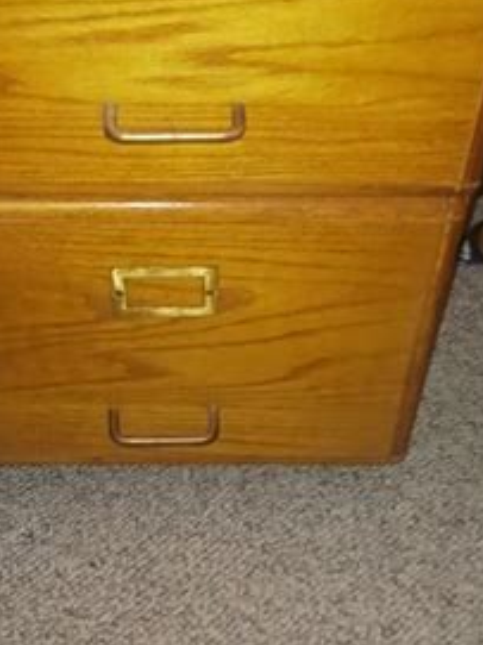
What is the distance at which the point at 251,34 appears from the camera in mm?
668

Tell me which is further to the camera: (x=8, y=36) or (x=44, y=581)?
(x=44, y=581)

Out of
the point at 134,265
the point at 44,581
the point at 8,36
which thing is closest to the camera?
the point at 8,36

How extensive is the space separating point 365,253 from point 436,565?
0.31m

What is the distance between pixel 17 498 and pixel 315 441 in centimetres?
25

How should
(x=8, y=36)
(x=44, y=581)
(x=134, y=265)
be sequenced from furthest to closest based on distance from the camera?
(x=44, y=581)
(x=134, y=265)
(x=8, y=36)

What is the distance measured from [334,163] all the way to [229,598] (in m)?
0.39

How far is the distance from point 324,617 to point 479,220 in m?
0.47

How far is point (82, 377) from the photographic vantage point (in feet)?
2.92

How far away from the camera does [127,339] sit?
0.86 meters

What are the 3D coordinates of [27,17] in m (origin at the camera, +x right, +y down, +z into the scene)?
(-0.12, -0.17, 0.65)

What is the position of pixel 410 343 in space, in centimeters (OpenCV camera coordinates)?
(12, 1, 88)

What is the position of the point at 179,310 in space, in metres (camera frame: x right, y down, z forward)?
(-0.04, -0.01, 0.83)

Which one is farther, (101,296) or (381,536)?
(381,536)

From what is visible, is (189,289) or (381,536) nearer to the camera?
(189,289)

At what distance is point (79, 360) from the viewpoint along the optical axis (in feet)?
2.87

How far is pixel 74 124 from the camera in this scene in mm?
709

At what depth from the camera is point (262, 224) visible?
78cm

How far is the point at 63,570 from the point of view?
965mm

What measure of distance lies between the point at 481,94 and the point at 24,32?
10.9 inches

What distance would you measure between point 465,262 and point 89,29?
640 millimetres

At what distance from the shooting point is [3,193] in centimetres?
75

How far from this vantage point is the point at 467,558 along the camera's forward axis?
997 millimetres
